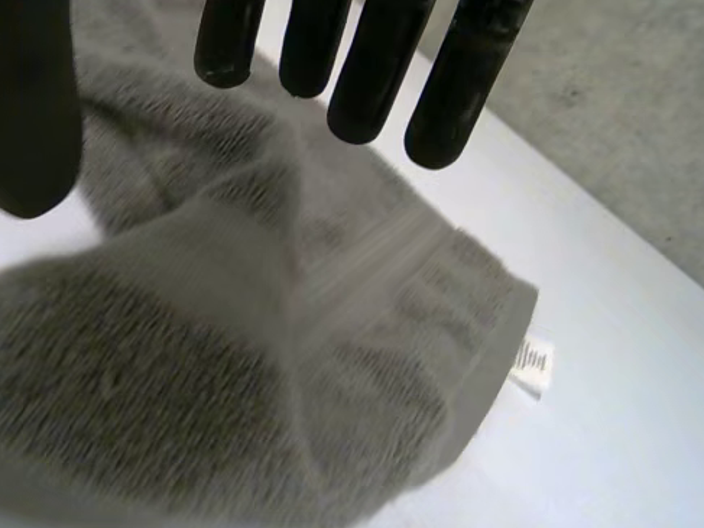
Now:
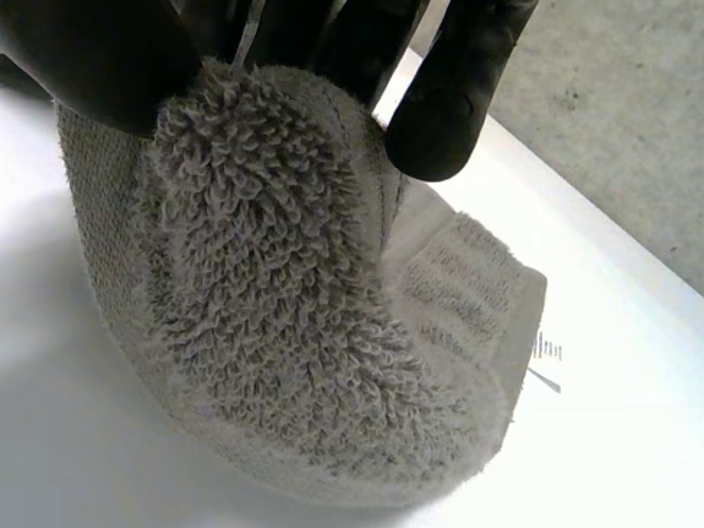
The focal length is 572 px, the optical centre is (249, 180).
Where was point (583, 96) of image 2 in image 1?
[581, 93]
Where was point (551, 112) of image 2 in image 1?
[550, 108]
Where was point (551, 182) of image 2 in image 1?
[551, 179]
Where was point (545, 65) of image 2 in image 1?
[545, 63]
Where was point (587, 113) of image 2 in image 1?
[586, 109]
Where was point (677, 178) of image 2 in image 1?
[672, 171]
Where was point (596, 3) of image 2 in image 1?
[593, 3]
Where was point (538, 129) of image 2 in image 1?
[538, 125]
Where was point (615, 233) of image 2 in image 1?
[612, 226]
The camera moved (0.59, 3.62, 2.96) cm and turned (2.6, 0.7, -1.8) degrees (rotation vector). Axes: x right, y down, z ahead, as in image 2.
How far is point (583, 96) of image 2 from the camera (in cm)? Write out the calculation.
Same point in image 1: (581, 93)
Lens distortion: small
With the camera's turn undone = (581, 93) rotated by (-2.6, -0.7, 1.8) degrees = (572, 130)
Parallax in y = 130 - 96 = 34 px
Pixels from centre = 130 - 180 = -50 px
Depth = (focal length * move down - pixels from centre * move ahead) / parallax = (572 * 3.62 - (-50) * 2.96) / 34 = (2070.64 - (-148)) / 34 = 2218.64 / 34 = 65.3 cm
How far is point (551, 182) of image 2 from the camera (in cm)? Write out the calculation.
Same point in image 1: (551, 179)
Lens distortion: small
With the camera's turn undone = (551, 179) rotated by (-2.6, -0.7, 1.8) degrees = (542, 214)
Parallax in y = 214 - 182 = 32 px
Pixels from centre = 214 - 180 = 34 px
Depth = (focal length * move down - pixels from centre * move ahead) / parallax = (572 * 3.62 - 34 * 2.96) / 32 = (2070.64 - 100.64) / 32 = 1970 / 32 = 61.6 cm
